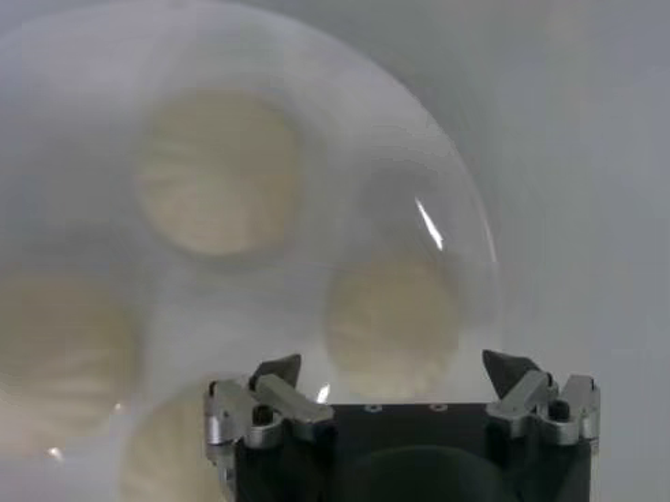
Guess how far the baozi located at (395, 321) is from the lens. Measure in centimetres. 26.8 centimetres.
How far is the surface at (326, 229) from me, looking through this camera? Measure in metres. 0.258 metres.
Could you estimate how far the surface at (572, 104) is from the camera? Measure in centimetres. 30.6 centimetres.
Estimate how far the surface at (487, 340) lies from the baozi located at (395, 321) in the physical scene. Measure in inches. 2.5 inches.
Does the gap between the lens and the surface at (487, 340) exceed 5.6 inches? Yes.
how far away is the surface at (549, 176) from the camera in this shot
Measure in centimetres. 30.2 centimetres.
